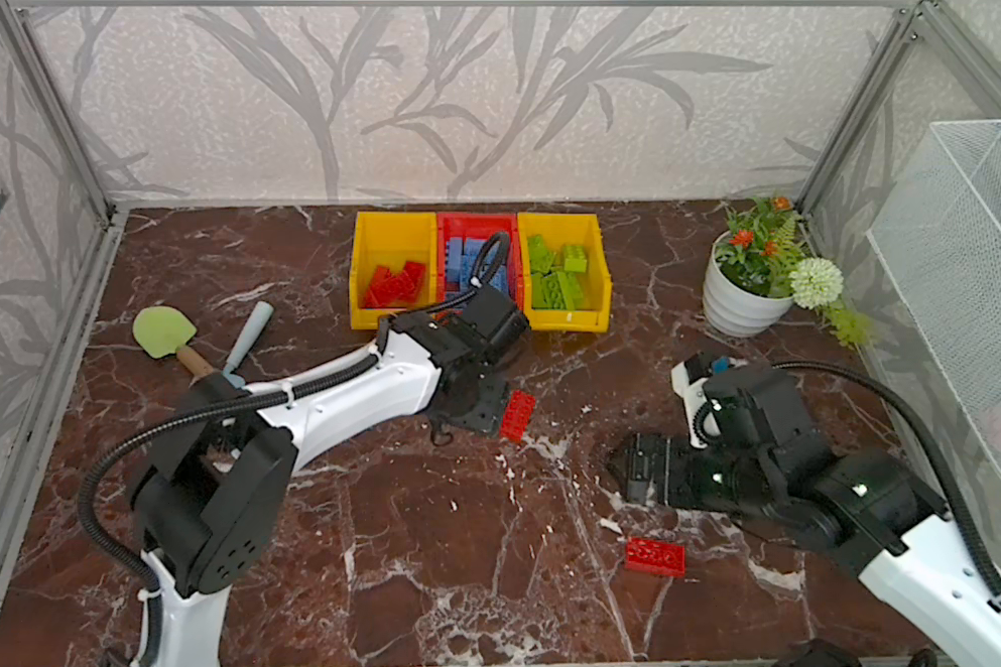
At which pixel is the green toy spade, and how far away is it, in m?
(160, 332), 1.071 m
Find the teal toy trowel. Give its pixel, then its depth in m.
(259, 316), 1.063 m
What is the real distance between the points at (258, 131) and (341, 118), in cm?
13.6
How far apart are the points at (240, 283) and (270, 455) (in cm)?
67.9
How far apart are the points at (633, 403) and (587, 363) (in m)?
0.084
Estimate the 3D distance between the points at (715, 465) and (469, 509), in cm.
34.7
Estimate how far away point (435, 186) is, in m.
1.249
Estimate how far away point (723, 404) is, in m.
0.598
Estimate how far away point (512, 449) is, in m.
0.956
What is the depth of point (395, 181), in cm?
124.2
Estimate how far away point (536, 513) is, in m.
0.904
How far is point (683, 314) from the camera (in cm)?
109.7
